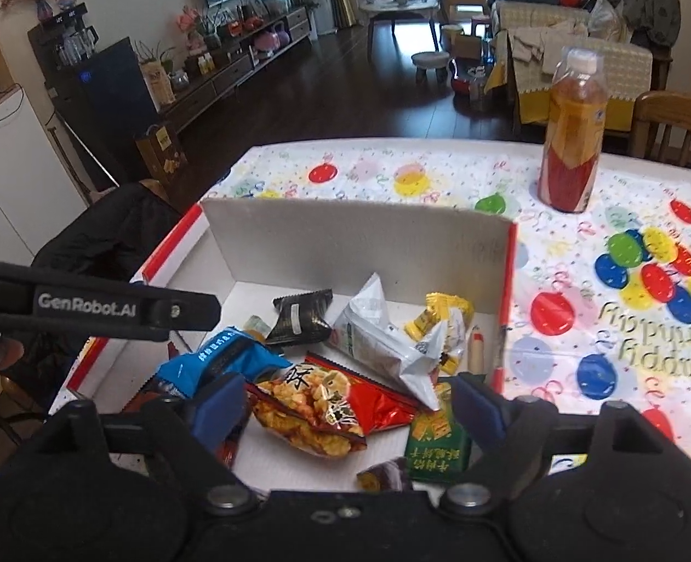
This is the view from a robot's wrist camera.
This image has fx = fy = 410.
Is the camera closer to the blue packet at pixel column 217, row 357 than to the black packet at pixel column 302, row 316? Reply YES or NO.
Answer: YES
how far away is the juice bottle at pixel column 573, row 129 from the green packet at pixel column 439, row 439
Answer: Approximately 0.325 m
Calculate the distance from the white packet at pixel column 387, row 343 to the black packet at pixel column 302, row 316.
Answer: Approximately 0.088 m
how far is the blue packet at pixel column 217, row 357 from the balloon-print tablecloth at pixel column 633, row 348 in real life
Answer: Approximately 0.345 m
How much distance separates the camera from the juice bottle at pixel column 573, row 129?
Answer: Approximately 0.350 m
What is the depth value of the green packet at pixel column 439, row 439?
Answer: Approximately 0.266 m
